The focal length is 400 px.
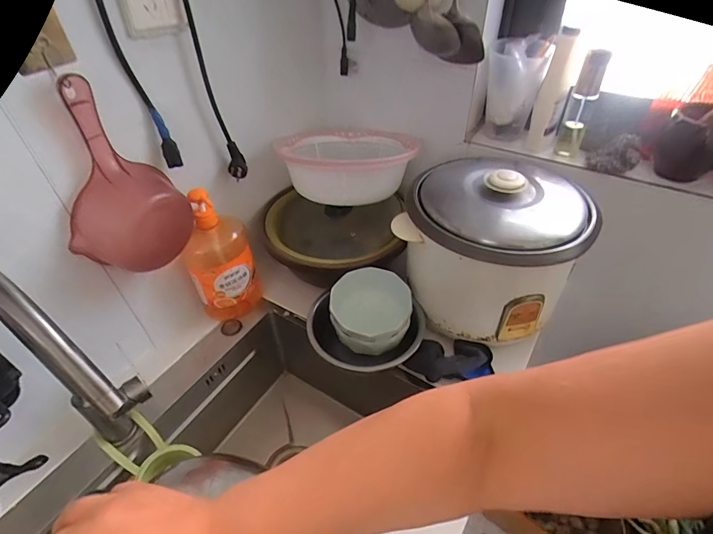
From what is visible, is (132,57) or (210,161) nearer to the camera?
(132,57)

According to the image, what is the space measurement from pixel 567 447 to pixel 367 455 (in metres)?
0.123

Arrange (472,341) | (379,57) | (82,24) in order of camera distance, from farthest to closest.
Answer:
(379,57) > (472,341) > (82,24)

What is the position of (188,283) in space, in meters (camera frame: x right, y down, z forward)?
(-0.308, 0.030, 0.730)

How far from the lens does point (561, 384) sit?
0.244 m

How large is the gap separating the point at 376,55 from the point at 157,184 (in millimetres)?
488

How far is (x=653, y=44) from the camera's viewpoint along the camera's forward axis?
0.703m

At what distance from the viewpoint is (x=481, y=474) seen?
0.264 meters

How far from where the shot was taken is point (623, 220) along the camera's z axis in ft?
2.407

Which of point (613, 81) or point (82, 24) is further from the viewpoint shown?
point (613, 81)

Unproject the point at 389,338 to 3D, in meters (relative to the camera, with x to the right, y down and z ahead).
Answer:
(0.055, 0.118, 0.654)

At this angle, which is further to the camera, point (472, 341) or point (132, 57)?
point (472, 341)

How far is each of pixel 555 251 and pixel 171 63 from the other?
62.2 centimetres

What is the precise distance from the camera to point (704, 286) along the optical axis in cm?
73.3

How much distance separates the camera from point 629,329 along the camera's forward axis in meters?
0.816

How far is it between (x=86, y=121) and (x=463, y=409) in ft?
1.808

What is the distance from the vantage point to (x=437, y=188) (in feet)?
2.197

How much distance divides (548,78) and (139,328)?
33.68 inches

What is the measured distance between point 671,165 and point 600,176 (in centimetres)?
15.6

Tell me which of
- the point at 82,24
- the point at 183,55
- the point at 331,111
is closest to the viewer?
the point at 82,24

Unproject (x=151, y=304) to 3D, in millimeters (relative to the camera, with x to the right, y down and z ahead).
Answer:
(-366, 67, 709)

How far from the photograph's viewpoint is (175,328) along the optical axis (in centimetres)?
75.8

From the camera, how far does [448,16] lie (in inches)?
25.67
